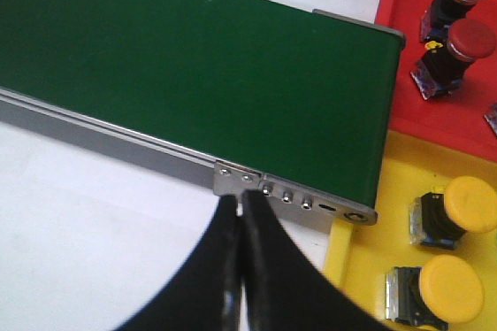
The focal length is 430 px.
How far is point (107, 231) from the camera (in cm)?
33.8
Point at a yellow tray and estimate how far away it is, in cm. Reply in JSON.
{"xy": [363, 253], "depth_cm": 34.0}
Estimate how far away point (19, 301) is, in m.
0.311
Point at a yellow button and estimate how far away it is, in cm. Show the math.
Location: (451, 290)
Opposite edges: (429, 308), (473, 271)
Apparent size = √((473 - 429)² + (308 - 271)²) = 57 px
Physical size ≈ 3.6 cm
Distance = focal length · physical size / apparent size = 430 · 3.6 / 57 = 27.2 cm
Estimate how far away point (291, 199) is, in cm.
29.7
